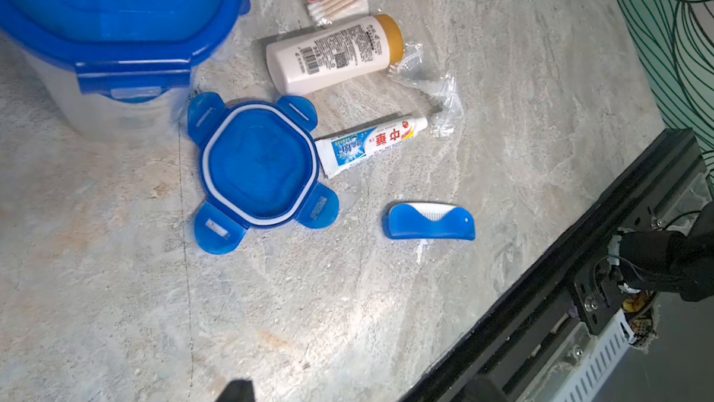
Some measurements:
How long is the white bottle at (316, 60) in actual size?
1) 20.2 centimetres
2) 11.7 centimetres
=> 2)
